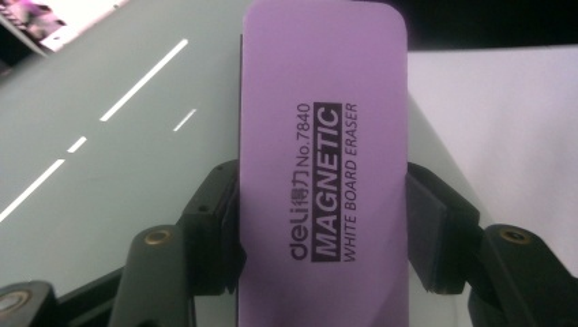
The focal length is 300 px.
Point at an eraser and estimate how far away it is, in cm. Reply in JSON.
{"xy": [323, 164], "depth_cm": 8.0}
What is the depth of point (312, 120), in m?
0.079
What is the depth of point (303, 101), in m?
0.079
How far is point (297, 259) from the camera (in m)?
0.080
